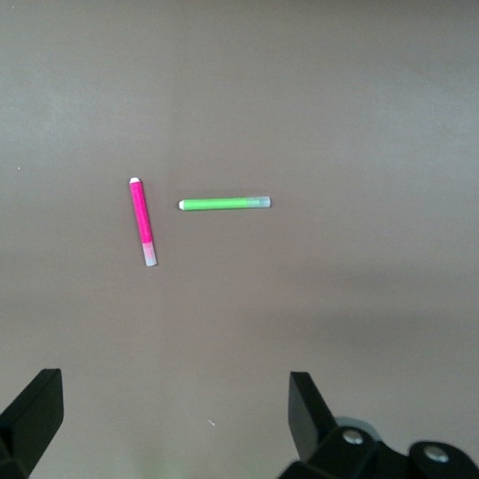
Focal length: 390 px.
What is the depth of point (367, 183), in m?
0.563
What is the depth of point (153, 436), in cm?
64.6
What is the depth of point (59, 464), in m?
0.660
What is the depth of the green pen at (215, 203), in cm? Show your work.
True size ≈ 13.4 cm
Opposite edges: (179, 205), (269, 202)
Apparent size = √((269 − 179)² + (205 − 202)²) = 90 px
Depth = focal length × true size / apparent size = 390 × 13.4 / 90 = 58.1 cm
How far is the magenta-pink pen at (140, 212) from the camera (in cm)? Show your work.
True size ≈ 13.2 cm
Opposite edges: (134, 177), (151, 264)
Apparent size = √((151 − 134)² + (264 − 177)²) = 89 px
Depth = focal length × true size / apparent size = 390 × 13.2 / 89 = 57.8 cm
